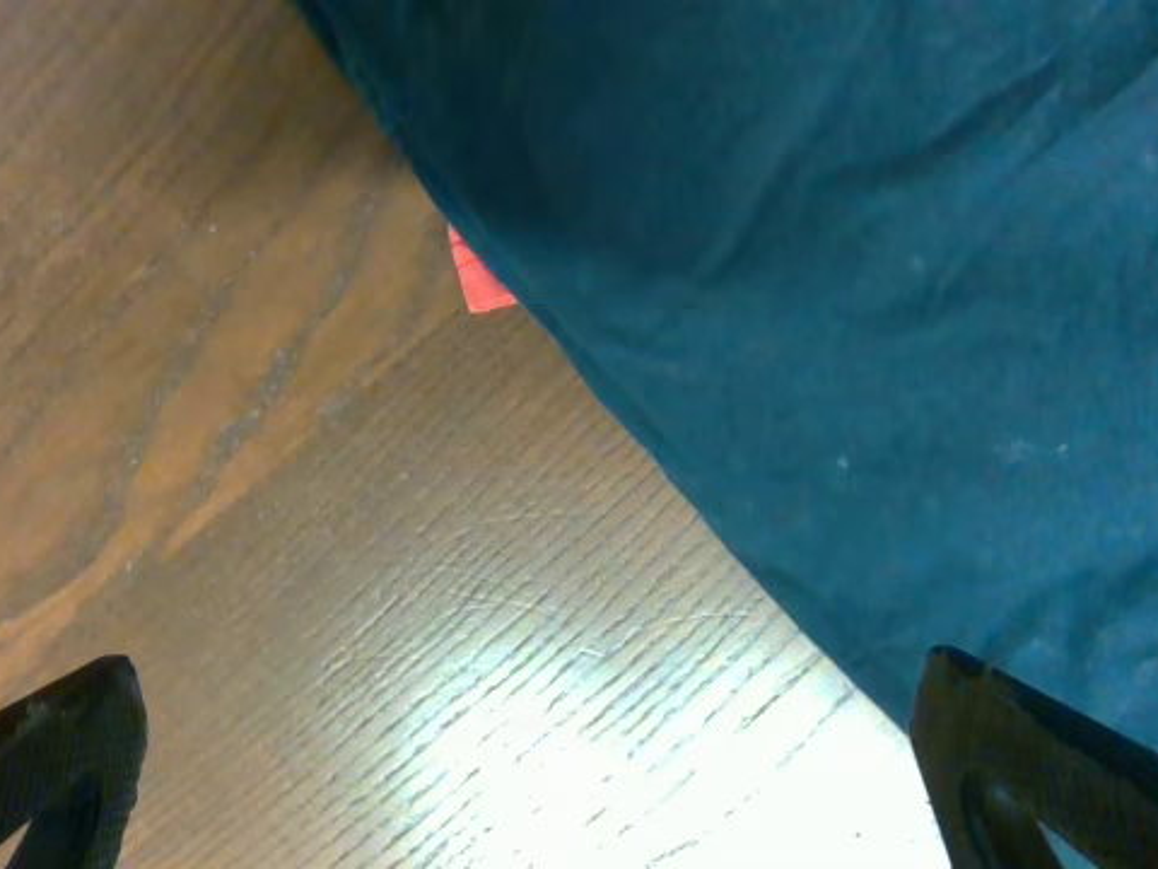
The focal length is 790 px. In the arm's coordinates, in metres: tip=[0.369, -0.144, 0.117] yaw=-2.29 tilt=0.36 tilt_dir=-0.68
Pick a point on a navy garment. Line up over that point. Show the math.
Navy garment: pixel (891, 230)
Spot straight below the gripper: (530, 525)
Offset right in the image: about 0.093 m
Offset up in the image: about 0.079 m
Image right, in the arm's axes = (cos(yaw), sin(yaw)) = (cos(-2.29), sin(-2.29)) = (-0.659, -0.752)
Image up, in the arm's axes = (-sin(yaw), cos(yaw)) = (0.752, -0.659)
Move = offset right * image right + offset up * image up = 0.093 * (-0.659, -0.752) + 0.079 * (0.752, -0.659) = (-0.002, -0.122) m
Goal = tip + move = (0.369, -0.144) + (-0.002, -0.122) = (0.367, -0.266) m
Length of the move = sqrt((-0.002)^2 + (-0.122)^2) = 0.122 m
Lined up before the move (within 0.02 m)? 0.122 >= 0.02, so no
